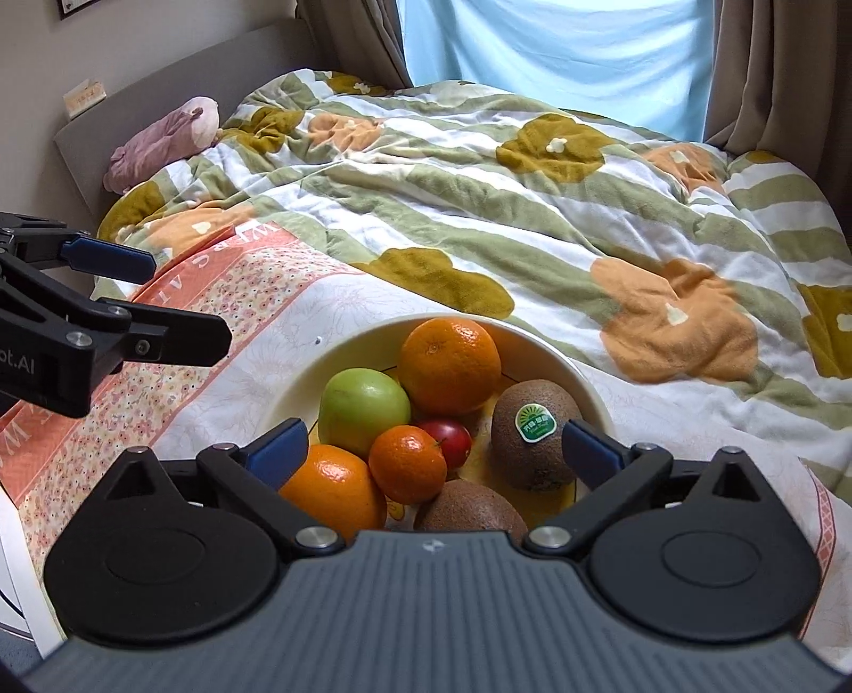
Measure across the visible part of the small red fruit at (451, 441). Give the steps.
Real size ≈ 2.7 cm
Edge pixels: (436, 419), (465, 461)
Size in the image = sqrt((465 - 436)^2 + (461 - 419)^2) = 51 px
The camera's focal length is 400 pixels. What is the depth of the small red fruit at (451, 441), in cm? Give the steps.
Distance = focal length * real size / size in the image = 400 * 2.7 / 51 = 21.2 cm
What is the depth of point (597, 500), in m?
0.068
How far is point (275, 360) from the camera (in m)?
0.292
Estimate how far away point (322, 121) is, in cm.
99.2
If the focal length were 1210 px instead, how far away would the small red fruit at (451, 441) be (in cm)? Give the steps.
Distance = focal length * real size / size in the image = 1210 * 2.7 / 51 = 64.1 cm
